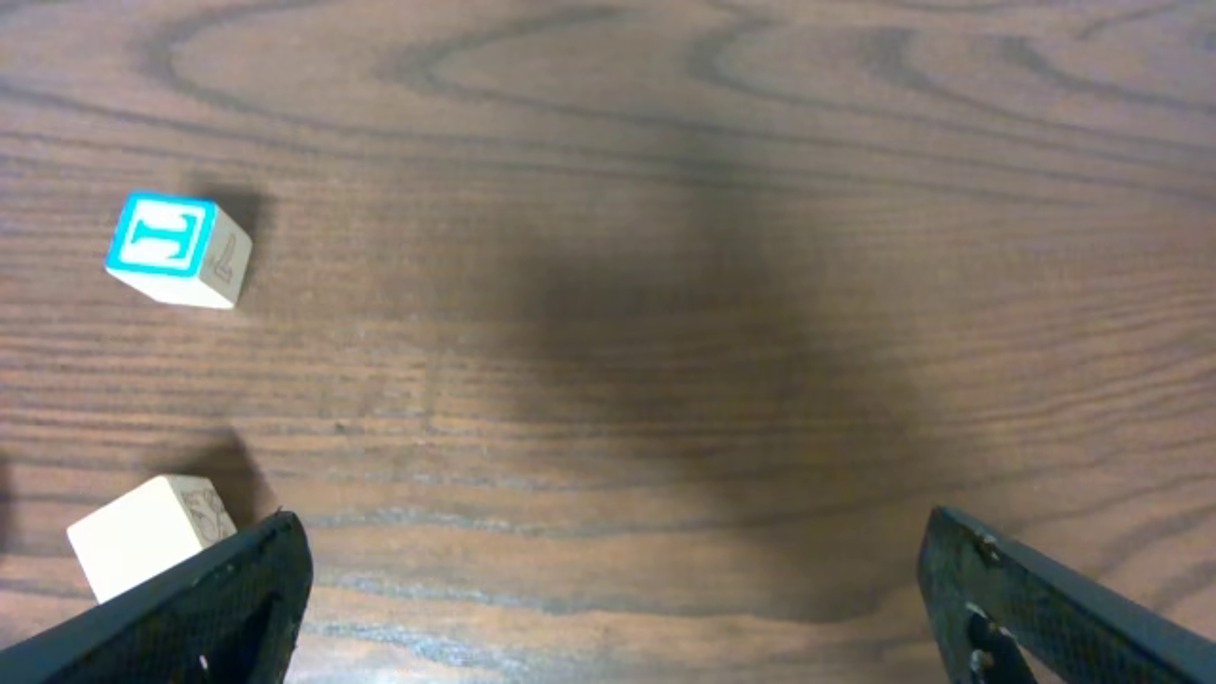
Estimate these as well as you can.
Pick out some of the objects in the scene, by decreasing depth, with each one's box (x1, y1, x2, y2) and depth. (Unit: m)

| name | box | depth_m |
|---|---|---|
| white cube block | [106, 192, 253, 308] | 0.210 |
| white cube block | [66, 475, 236, 602] | 0.187 |

